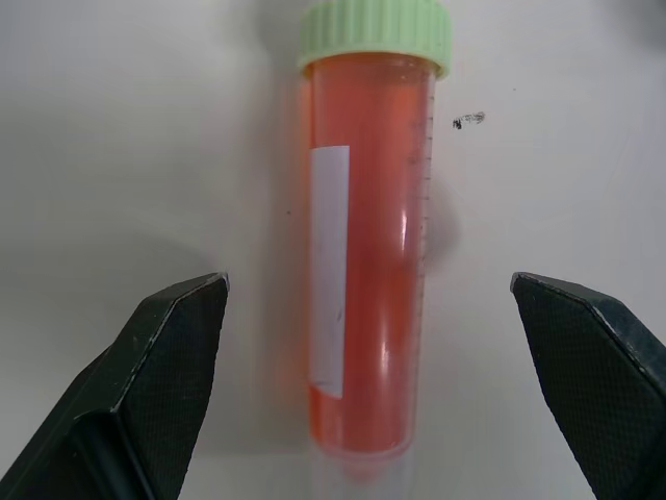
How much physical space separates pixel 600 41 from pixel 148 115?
127 millimetres

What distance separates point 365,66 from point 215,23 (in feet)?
0.139

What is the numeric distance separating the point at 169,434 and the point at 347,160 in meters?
0.062

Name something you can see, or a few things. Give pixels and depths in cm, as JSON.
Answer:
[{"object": "loose red test tube", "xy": [368, 250], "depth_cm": 9.1}]

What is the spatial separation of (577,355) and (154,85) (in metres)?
0.109

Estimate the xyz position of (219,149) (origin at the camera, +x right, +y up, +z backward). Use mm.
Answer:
(-29, 27, -103)

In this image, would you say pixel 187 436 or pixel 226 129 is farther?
pixel 226 129

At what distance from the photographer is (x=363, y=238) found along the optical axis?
91 mm

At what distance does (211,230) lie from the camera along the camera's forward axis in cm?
10.6

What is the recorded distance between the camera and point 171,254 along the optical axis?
0.105m

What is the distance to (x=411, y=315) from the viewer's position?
0.101m

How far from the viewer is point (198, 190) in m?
0.104

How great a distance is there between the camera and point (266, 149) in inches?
4.13

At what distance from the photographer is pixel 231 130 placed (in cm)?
10.3

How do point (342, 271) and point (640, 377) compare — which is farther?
point (342, 271)

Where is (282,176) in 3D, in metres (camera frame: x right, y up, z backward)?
(-0.013, 0.020, -0.107)

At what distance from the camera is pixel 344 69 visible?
84mm
